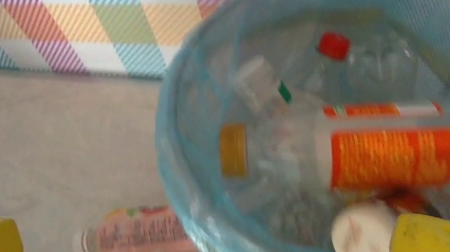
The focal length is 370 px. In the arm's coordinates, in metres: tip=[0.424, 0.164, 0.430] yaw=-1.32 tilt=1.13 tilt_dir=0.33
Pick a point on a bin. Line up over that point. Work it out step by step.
Bin: pixel (184, 181)
Going straight down, the gripper lands: below the picture
Error right in the picture ≈ -0.035 m
Error up in the picture ≈ 0.078 m
Picture right, in the arm's axes = (cos(yaw), sin(yaw)) = (cos(-1.32), sin(-1.32)) = (0.248, -0.969)
Picture up, in the arm's axes = (-sin(yaw), cos(yaw)) = (0.969, 0.248)
Move = error right × picture right + error up × picture up = -0.035 × (0.248, -0.969) + 0.078 × (0.969, 0.248) = (0.067, 0.053) m
Target = tip + move = (0.424, 0.164) + (0.067, 0.053) = (0.491, 0.217) m
Length of the move = √(0.067² + 0.053²) = 0.085 m
Lined up already (within 0.02 m)? 0.085 ≥ 0.02, so no
